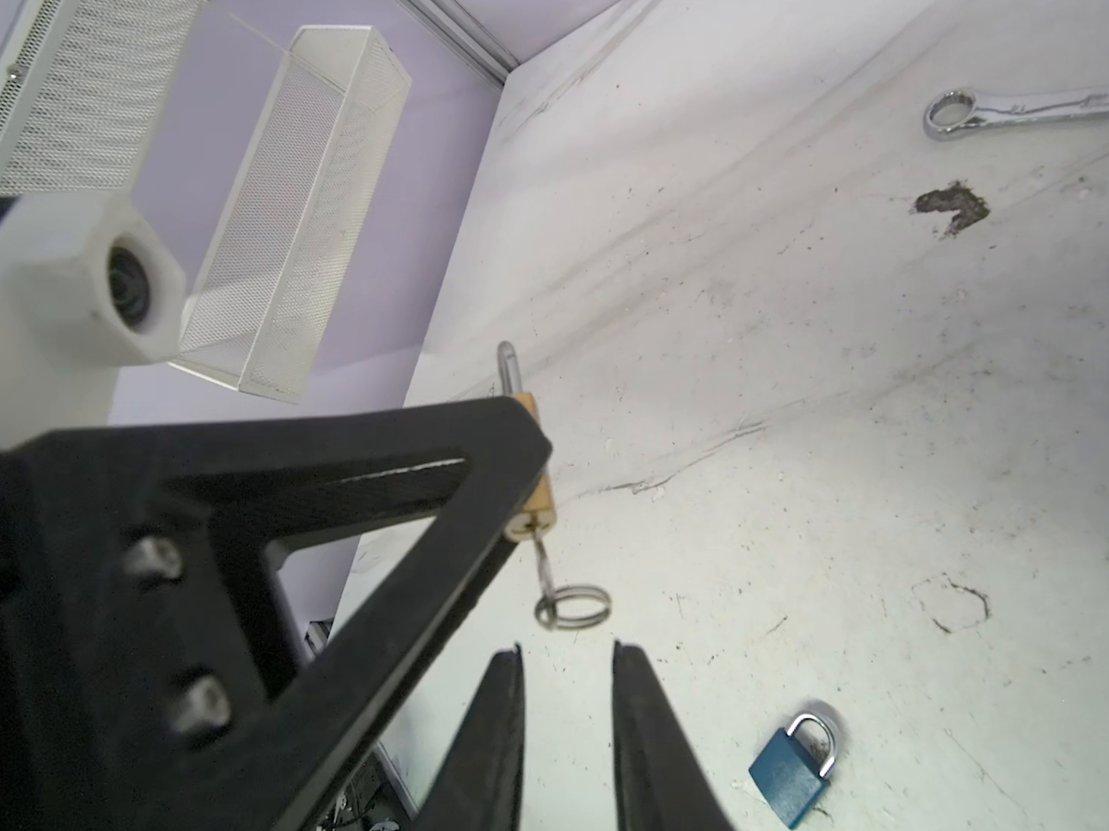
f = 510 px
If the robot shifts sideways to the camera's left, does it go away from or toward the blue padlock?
away from
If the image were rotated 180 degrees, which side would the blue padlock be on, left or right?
left
